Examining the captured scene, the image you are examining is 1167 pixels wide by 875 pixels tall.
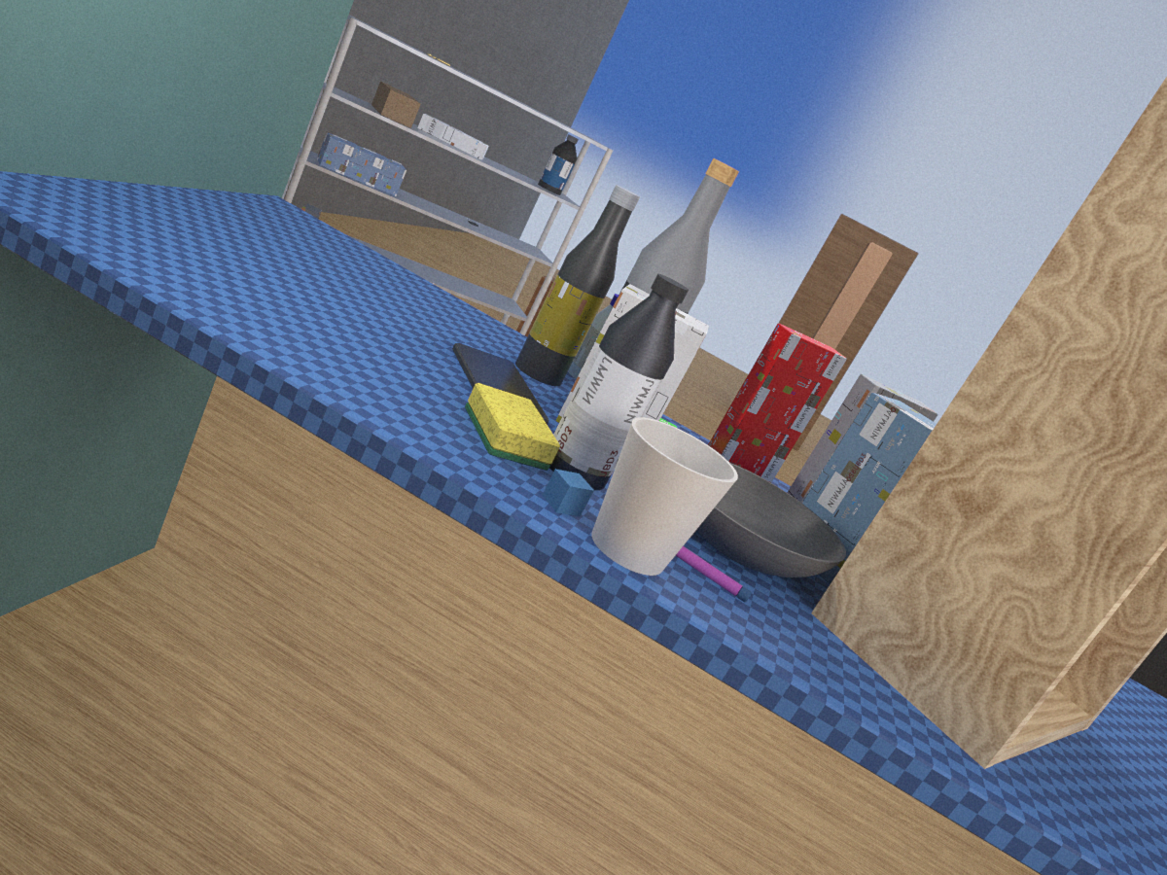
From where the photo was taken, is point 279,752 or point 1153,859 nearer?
point 1153,859

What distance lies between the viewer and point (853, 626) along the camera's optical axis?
29.46 inches

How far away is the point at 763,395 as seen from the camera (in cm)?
103.1

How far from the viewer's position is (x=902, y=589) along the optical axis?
72.2cm

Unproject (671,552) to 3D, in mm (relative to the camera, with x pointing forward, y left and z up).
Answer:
(687, -68, -89)

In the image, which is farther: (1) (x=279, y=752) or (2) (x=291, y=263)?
(1) (x=279, y=752)

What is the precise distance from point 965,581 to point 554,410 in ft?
1.445

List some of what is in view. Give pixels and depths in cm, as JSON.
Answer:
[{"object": "bottle", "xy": [618, 385], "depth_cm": 75.7}, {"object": "sponge", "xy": [512, 427], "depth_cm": 76.1}]

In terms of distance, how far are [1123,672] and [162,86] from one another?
1.111 meters

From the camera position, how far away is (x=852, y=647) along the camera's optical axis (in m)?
0.747

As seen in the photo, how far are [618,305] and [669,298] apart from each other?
13.4 centimetres

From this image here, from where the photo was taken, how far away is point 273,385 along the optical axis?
0.708 m

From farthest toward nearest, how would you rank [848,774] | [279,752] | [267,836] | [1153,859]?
[848,774], [279,752], [267,836], [1153,859]

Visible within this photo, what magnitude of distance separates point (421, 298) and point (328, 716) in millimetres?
617

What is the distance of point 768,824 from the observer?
1.524 m

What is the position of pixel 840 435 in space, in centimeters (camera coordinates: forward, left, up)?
(96.4, -27.8, 0.3)

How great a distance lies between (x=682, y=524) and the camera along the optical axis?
2.191 ft

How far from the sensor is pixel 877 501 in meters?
0.840
